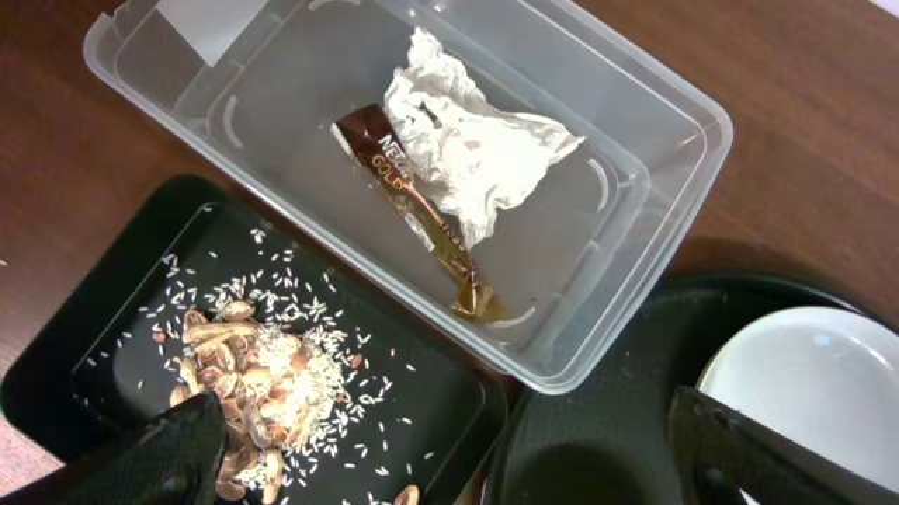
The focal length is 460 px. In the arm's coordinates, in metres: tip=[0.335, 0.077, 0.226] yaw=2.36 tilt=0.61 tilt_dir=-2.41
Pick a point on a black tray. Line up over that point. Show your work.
Black tray: at (92, 406)
Spot straight below the gripper: (434, 351)
Gap right in the image ≈ -0.233 m
Gap up in the image ≈ -0.039 m
Image right, in the arm's axes = (cos(yaw), sin(yaw)) = (cos(2.36), sin(2.36)) = (-0.710, 0.704)
Image up, in the arm's axes = (-sin(yaw), cos(yaw)) = (-0.704, -0.710)
Move = gap right · image right + gap up · image up = -0.233 · (-0.710, 0.704) + (-0.039) · (-0.704, -0.710) = (0.193, -0.136) m
New position = tip + move = (0.335, 0.077) + (0.193, -0.136) = (0.528, -0.059) m
Length of the move = √(0.193² + (-0.136)²) = 0.236 m
Lined up before moving (within 0.02 m)? 0.236 ≥ 0.02, so no
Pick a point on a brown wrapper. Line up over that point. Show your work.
Brown wrapper: at (363, 132)
Spot straight below the gripper: (434, 351)
Gap right in the image ≈ -0.051 m
Gap up in the image ≈ 0.147 m
Image right, in the arm's axes = (cos(yaw), sin(yaw)) = (cos(2.36), sin(2.36)) = (-0.710, 0.704)
Image up, in the arm's axes = (-sin(yaw), cos(yaw)) = (-0.704, -0.710)
Move = gap right · image right + gap up · image up = -0.051 · (-0.710, 0.704) + 0.147 · (-0.704, -0.710) = (-0.067, -0.140) m
New position = tip + move = (0.335, 0.077) + (-0.067, -0.140) = (0.268, -0.063) m
Length of the move = √((-0.067)² + (-0.140)²) = 0.155 m
Lined up before moving (within 0.02 m)? 0.155 ≥ 0.02, so no
